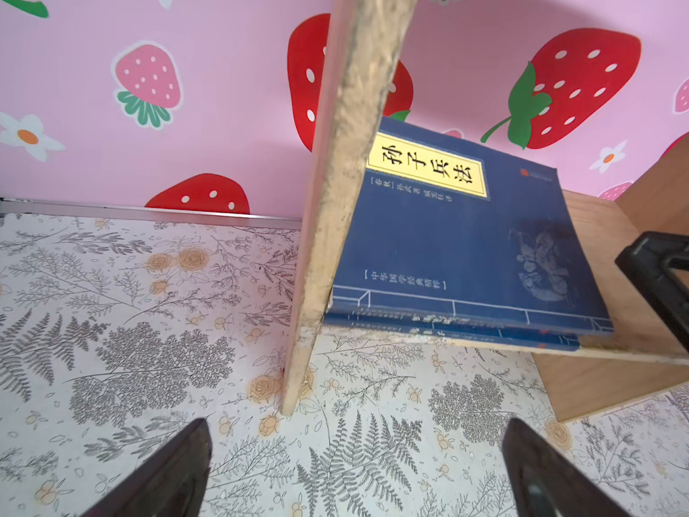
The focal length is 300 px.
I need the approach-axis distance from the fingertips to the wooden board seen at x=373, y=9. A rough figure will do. 1 in
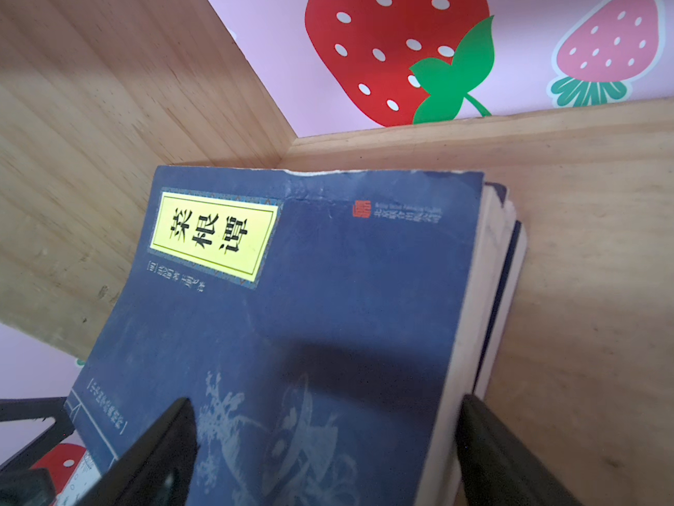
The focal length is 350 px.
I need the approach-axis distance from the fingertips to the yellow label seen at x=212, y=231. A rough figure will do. 3 in
